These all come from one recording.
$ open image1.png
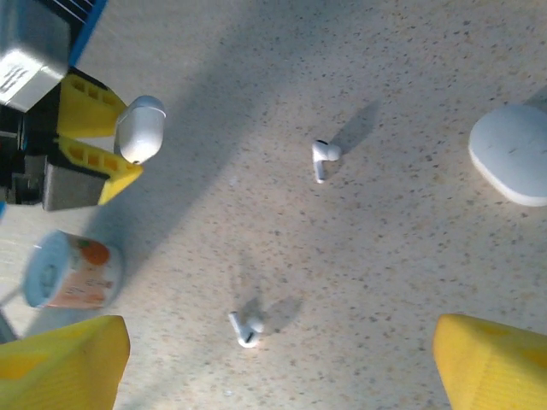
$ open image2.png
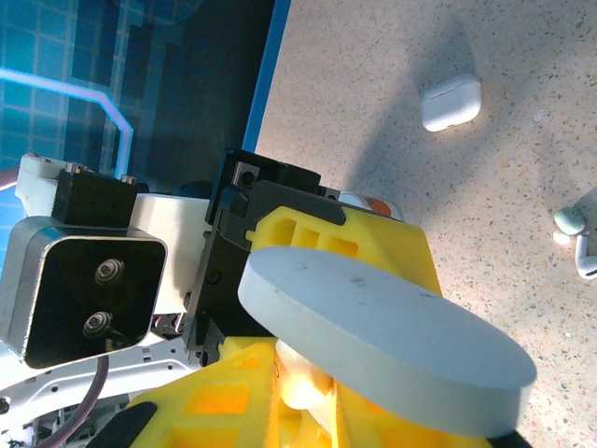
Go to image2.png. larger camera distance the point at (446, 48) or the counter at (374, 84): The counter at (374, 84)
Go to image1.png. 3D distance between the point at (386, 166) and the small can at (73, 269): 290 mm
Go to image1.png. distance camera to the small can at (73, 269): 308 mm
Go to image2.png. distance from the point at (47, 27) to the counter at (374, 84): 466 mm
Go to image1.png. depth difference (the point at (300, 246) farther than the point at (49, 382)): 193 mm
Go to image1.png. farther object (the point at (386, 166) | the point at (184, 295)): The point at (184, 295)
